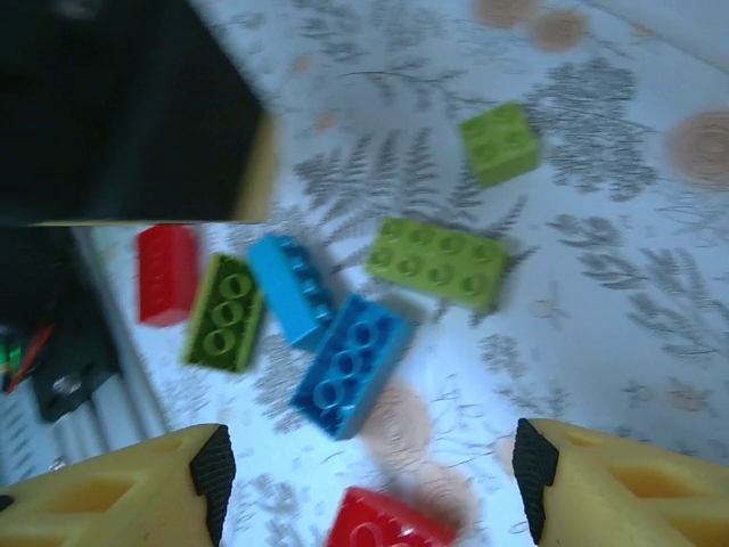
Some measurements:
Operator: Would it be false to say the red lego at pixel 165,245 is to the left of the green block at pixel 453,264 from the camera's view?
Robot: no
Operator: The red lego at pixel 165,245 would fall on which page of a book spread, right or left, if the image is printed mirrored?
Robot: right
